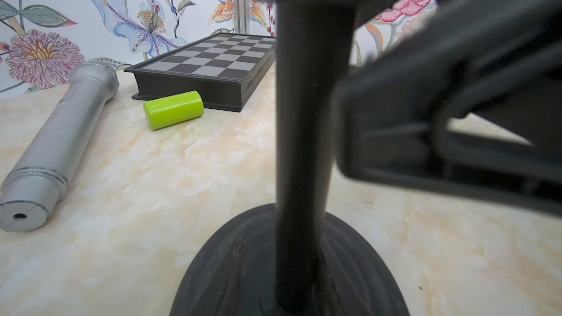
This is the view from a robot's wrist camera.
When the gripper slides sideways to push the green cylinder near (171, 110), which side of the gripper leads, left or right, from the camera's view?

Left.

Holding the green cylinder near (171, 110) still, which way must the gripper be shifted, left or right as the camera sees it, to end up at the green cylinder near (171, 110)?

Left.

